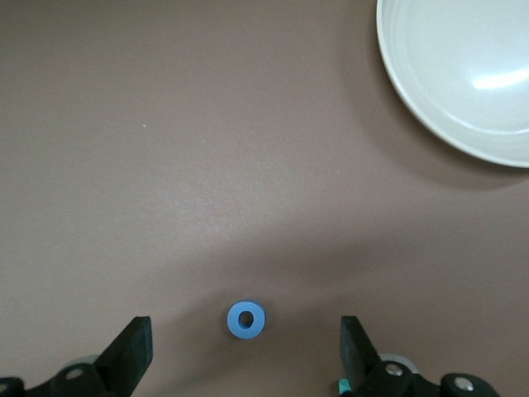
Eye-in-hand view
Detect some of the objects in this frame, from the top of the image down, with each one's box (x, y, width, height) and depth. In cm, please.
white plate: [377, 0, 152, 167], 23.3 cm
blue ring: [227, 300, 38, 39], 21.8 cm

